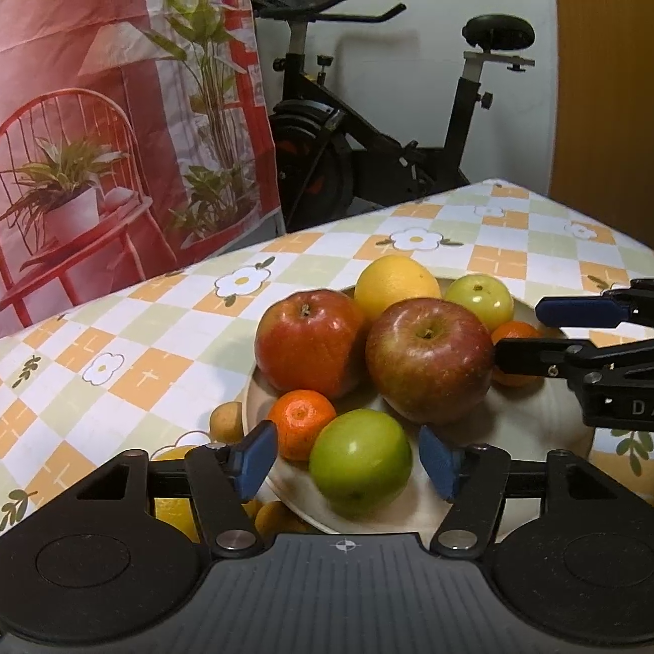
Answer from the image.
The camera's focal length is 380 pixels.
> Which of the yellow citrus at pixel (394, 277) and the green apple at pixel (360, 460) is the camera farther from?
The yellow citrus.
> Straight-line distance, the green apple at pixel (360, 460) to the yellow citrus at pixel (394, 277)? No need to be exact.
12 centimetres.
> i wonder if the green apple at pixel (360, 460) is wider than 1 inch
Yes.
